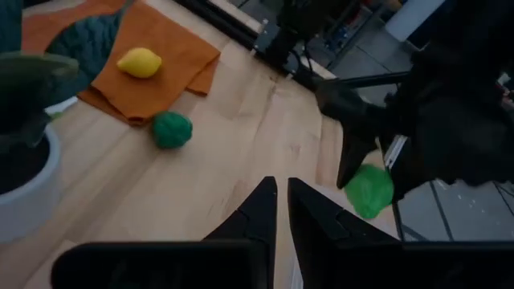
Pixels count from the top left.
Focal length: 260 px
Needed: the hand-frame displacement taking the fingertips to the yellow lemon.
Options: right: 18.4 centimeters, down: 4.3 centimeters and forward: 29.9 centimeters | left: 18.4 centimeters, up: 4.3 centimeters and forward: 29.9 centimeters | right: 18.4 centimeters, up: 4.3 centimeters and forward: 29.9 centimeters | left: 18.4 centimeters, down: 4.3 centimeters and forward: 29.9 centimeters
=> left: 18.4 centimeters, up: 4.3 centimeters and forward: 29.9 centimeters
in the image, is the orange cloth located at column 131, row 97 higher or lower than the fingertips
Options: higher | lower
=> higher
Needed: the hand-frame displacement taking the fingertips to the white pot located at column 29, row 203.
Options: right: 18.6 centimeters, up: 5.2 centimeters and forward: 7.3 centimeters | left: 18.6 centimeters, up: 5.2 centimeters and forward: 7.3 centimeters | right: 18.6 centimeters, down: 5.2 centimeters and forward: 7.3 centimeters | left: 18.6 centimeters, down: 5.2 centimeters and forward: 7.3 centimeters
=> left: 18.6 centimeters, down: 5.2 centimeters and forward: 7.3 centimeters
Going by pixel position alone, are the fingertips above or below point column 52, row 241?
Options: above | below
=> above
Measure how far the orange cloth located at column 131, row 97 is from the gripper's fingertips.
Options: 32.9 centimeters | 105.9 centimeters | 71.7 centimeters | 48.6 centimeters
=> 32.9 centimeters
